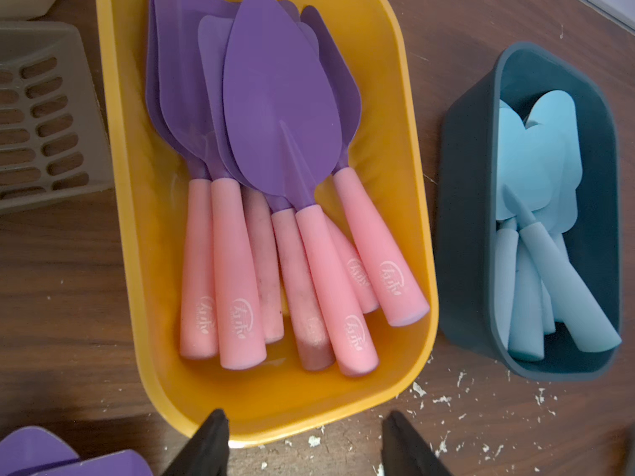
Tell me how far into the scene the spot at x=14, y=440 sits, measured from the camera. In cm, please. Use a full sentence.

The estimated depth of the spot at x=14, y=440 from the camera is 12.5 centimetres.

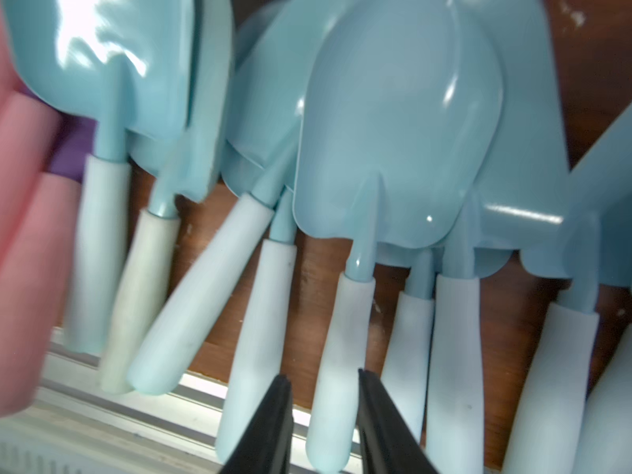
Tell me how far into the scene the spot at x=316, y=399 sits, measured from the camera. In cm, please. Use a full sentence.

The estimated depth of the spot at x=316, y=399 from the camera is 13.2 centimetres.

